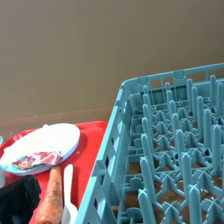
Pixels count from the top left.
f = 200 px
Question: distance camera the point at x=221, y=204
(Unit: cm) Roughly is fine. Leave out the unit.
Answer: 25

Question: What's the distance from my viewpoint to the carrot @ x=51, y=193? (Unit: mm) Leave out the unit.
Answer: 331

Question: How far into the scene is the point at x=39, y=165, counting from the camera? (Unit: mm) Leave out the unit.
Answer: 417

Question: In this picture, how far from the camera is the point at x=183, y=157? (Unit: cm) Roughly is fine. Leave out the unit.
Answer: 25

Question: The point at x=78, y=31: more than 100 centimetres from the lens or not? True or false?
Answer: false

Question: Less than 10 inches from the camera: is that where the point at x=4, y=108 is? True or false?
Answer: false

